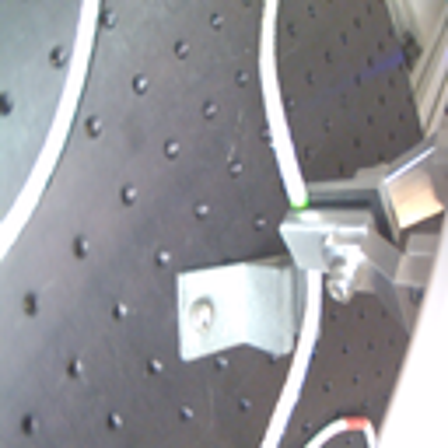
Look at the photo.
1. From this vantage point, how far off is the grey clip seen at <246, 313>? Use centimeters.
I'd say 17.5 centimeters.
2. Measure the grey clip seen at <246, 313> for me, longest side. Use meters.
0.048 meters, roughly.
